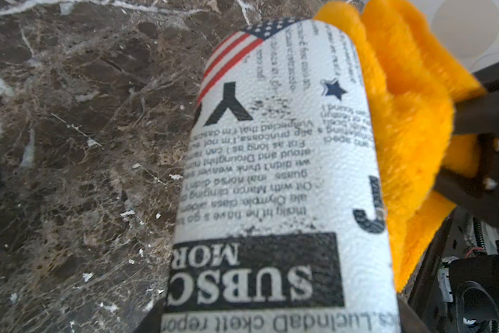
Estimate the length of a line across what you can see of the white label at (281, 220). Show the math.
Actual size ≈ 5.5 cm
Endpoints: (176, 220), (383, 220)
Size in the image = 383 - 176 = 207 px
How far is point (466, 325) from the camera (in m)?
0.379
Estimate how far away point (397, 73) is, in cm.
14.3
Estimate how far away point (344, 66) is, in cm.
10.9
